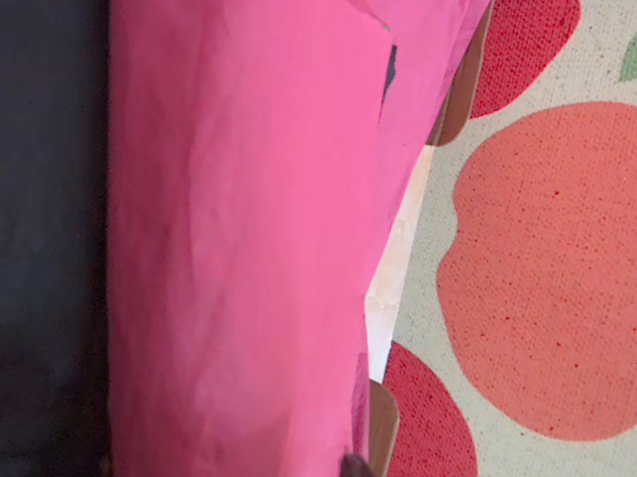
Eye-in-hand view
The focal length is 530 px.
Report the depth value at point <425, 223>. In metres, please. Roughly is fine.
Depth: 0.40 m.

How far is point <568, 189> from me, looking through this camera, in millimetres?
Its depth is about 355 mm.

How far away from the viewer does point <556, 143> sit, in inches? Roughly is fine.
The camera is 14 in from point <556, 143>.

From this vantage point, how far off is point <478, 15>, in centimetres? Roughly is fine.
Depth: 18 cm.

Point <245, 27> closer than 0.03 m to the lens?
No

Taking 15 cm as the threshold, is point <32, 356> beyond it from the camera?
No

